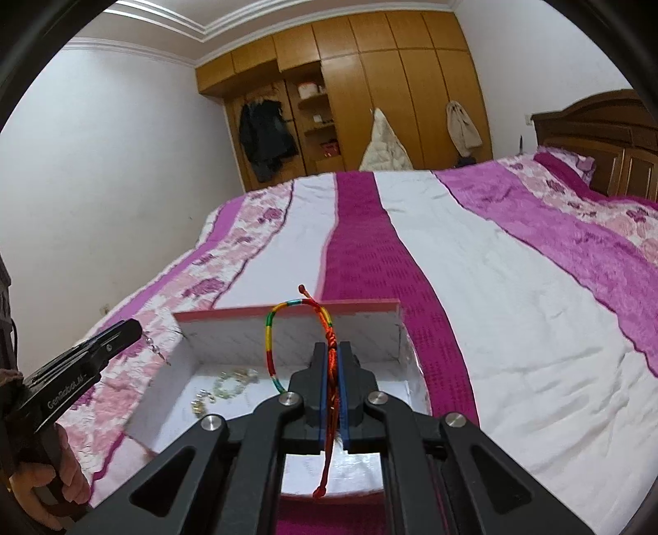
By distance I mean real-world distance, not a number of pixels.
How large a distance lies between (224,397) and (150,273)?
1.885 metres

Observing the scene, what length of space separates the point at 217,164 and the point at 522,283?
3.051 meters

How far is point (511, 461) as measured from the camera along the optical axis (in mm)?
42

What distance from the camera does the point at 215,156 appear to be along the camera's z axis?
8.066 feet

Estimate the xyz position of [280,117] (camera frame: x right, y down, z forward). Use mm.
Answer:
(-583, -2007, 2498)

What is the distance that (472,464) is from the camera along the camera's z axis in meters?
0.046

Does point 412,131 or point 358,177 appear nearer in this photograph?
point 358,177

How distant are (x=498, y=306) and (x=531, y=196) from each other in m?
0.858

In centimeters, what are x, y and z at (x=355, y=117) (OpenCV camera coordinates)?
(26.0, -162.8, 203.8)

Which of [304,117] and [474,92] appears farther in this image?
[304,117]

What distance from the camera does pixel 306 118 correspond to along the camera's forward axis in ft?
8.240

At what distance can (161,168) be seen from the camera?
1688 millimetres

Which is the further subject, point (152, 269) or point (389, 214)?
point (152, 269)

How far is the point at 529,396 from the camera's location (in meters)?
0.164

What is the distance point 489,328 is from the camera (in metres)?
0.259

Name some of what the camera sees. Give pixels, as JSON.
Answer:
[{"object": "braided cord bracelet", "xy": [287, 329]}]

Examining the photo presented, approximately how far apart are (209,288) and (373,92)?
2.412m

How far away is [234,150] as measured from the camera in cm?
281.8
